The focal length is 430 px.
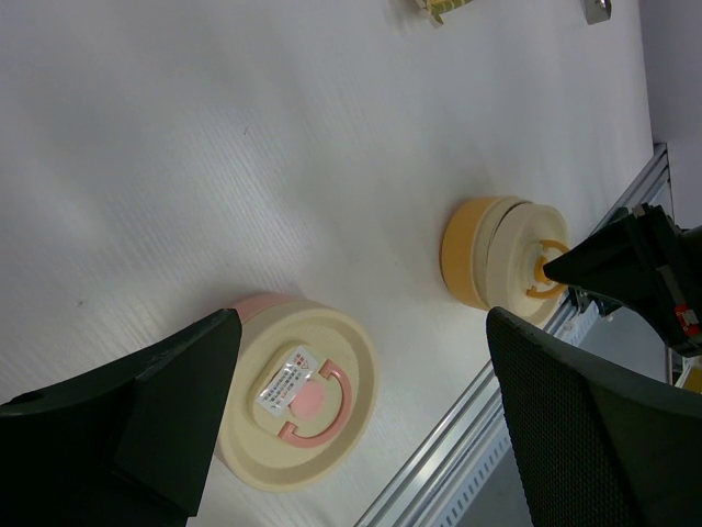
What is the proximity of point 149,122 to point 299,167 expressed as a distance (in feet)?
0.341

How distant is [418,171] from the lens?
1.285 feet

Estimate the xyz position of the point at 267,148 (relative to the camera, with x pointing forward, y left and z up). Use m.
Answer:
(0.297, 0.062, 0.080)

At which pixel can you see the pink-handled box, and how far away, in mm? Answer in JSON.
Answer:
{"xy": [297, 407], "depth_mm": 258}

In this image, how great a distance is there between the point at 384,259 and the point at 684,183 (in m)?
0.743

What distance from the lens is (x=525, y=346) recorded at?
112 mm

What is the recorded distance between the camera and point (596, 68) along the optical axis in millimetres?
584

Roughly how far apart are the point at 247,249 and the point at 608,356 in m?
0.669

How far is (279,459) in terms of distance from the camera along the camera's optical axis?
261mm

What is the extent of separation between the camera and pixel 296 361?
25.4 cm

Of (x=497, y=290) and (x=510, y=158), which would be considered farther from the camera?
(x=510, y=158)

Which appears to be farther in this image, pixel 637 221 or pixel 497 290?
pixel 497 290

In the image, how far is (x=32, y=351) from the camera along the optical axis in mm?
225

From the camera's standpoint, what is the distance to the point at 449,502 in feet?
1.549

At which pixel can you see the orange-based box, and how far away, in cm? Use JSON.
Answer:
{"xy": [494, 258], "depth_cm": 36.9}

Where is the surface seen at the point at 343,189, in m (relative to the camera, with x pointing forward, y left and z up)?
(0.342, 0.010, 0.060)

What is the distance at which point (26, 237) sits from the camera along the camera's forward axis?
0.719 feet

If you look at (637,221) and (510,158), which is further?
(510,158)

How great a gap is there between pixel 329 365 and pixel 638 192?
701 millimetres
